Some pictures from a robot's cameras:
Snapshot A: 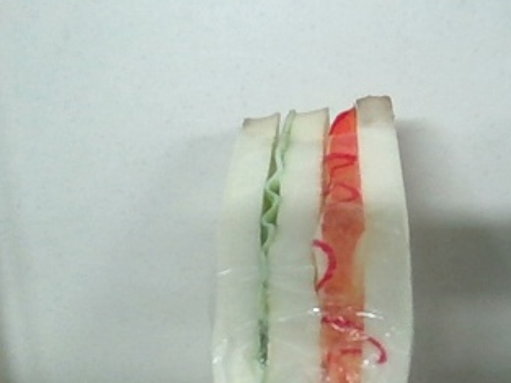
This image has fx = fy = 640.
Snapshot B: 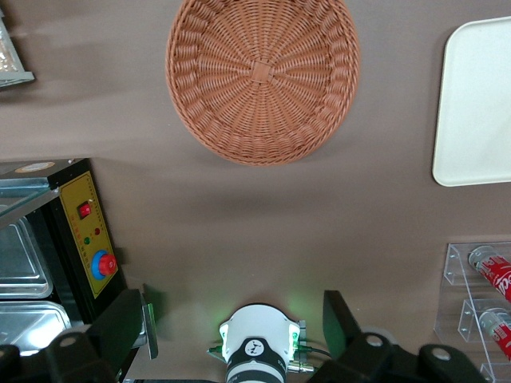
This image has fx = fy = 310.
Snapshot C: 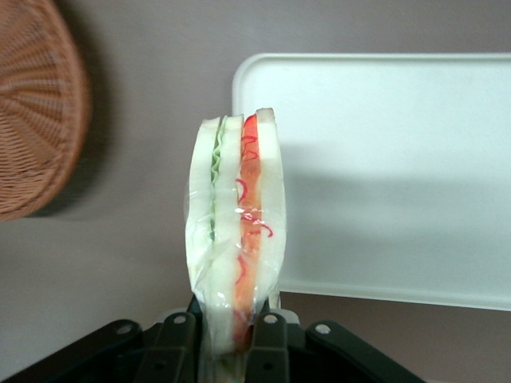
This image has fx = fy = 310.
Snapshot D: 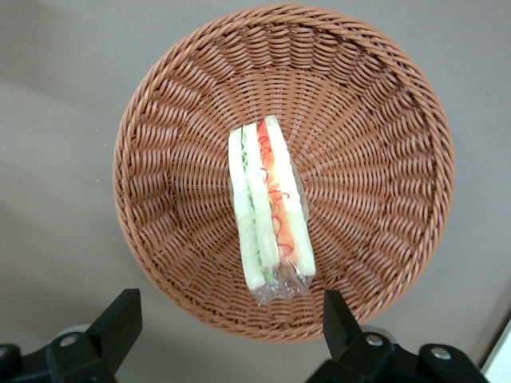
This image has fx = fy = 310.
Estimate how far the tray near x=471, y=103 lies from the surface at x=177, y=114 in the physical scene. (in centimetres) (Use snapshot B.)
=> 50 cm
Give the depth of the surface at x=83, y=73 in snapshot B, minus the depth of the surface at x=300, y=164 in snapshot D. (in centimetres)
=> 24 cm
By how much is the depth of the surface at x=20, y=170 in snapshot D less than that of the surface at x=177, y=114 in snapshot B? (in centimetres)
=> 22 cm
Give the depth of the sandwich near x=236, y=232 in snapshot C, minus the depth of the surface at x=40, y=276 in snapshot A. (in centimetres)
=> -12 cm
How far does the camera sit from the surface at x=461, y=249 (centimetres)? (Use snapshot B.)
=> 61 cm
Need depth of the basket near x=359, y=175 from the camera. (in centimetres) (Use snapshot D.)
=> 30 cm
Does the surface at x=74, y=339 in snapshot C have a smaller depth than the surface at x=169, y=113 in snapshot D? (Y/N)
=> N
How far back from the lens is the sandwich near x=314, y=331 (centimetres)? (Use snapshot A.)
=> 14 cm
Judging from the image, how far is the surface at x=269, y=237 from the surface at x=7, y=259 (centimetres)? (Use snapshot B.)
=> 50 cm
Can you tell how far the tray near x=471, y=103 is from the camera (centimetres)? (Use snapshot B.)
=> 51 cm
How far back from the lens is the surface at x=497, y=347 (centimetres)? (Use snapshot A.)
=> 23 cm
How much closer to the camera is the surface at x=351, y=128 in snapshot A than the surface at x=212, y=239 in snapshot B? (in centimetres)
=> 47 cm
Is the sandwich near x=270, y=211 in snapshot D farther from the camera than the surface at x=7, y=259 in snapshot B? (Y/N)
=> N
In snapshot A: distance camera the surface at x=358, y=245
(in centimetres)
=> 15 cm
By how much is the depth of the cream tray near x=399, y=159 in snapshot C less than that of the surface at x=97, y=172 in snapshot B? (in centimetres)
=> 28 cm
